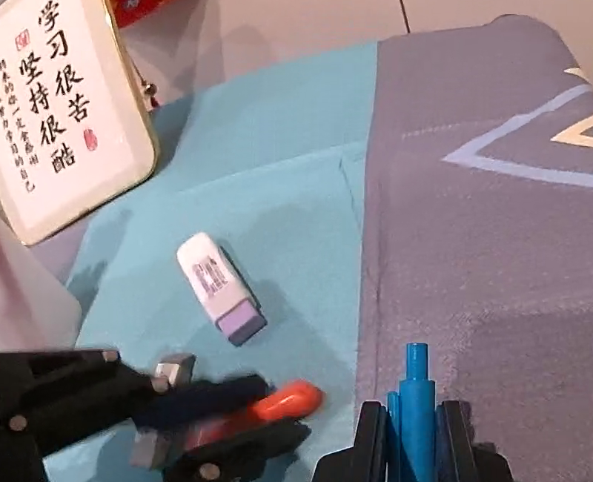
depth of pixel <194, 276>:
9.8 in
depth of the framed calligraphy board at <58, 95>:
14.4 in
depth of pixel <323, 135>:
12.7 in
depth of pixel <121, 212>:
14.6 in
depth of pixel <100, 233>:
14.4 in
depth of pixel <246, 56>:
25.7 in
